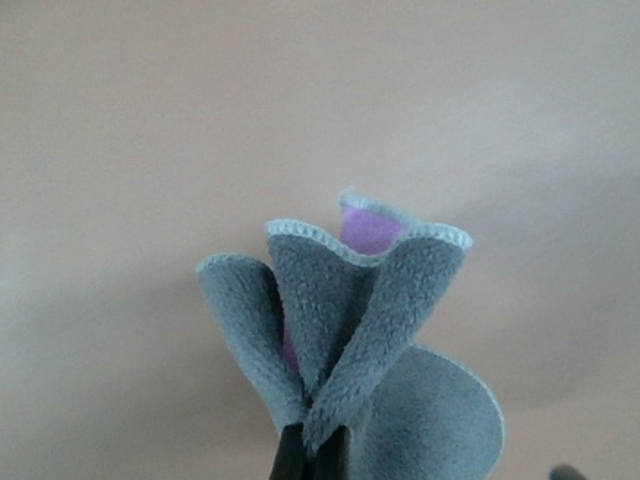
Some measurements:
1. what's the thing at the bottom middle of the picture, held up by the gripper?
a folded blue-grey cloth
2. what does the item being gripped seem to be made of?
it looks like a soft, fuzzy fabric, maybe microfiber or terry.
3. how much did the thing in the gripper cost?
there's no way to tell its price from the photo.
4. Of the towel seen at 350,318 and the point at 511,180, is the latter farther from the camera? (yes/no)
Yes
